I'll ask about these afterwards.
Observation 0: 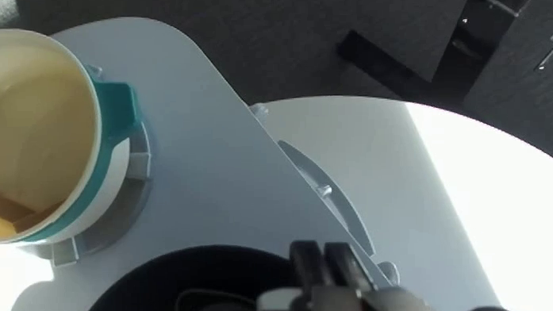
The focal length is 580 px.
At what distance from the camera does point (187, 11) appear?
About 68.5 inches.

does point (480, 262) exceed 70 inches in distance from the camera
No.

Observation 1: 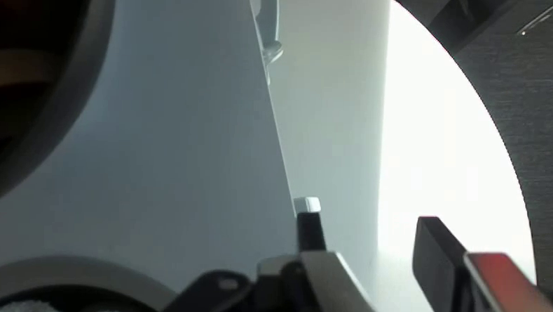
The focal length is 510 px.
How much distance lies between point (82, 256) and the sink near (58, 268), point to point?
About 0.4 inches.

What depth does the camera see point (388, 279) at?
About 25.6 inches.

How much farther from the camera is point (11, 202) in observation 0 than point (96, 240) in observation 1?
5.3 inches.

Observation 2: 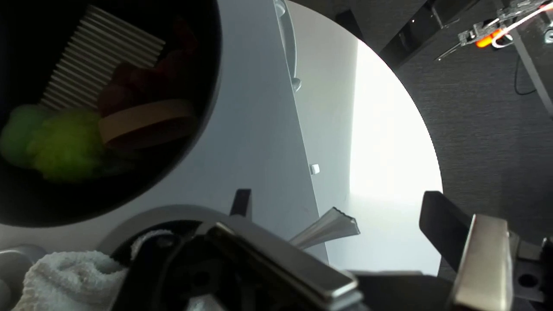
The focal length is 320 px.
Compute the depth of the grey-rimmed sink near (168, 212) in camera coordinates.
About 9.4 inches.

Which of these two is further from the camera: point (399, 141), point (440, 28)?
Point (440, 28).

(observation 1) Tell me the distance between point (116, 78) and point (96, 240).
About 2.7 inches.

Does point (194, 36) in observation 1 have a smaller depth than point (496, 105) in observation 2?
Yes.

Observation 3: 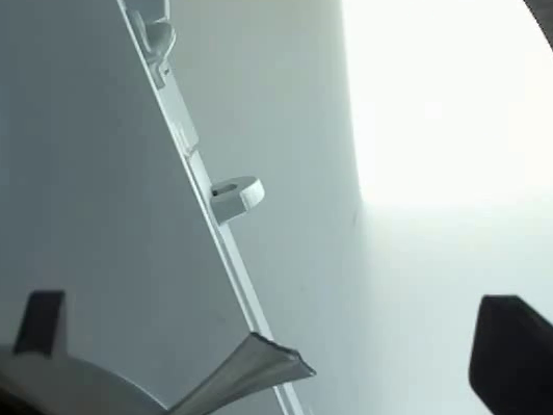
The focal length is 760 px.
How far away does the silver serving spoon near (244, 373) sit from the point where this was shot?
About 8.7 inches.

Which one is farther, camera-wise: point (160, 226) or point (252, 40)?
Point (252, 40).

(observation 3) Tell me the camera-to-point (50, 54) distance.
About 10.1 inches.

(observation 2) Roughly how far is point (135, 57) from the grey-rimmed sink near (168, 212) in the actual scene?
About 4.4 inches.

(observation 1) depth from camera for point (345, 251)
About 25.7 inches.

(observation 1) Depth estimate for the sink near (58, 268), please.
About 8.4 inches.

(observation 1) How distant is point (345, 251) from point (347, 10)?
About 12.3 inches.

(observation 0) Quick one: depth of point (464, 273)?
About 30.7 inches.

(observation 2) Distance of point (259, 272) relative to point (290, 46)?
About 11.8 inches.

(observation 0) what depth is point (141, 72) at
About 15.7 inches.

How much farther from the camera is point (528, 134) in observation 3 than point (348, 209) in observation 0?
10.0 inches.

